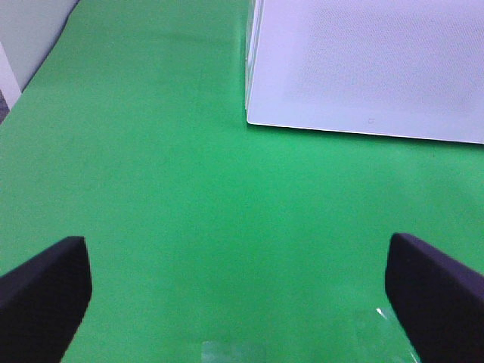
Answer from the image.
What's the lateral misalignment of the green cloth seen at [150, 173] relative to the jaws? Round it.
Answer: Left by 4 in.
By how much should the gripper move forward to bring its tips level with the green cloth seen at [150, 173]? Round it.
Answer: About 13 in.
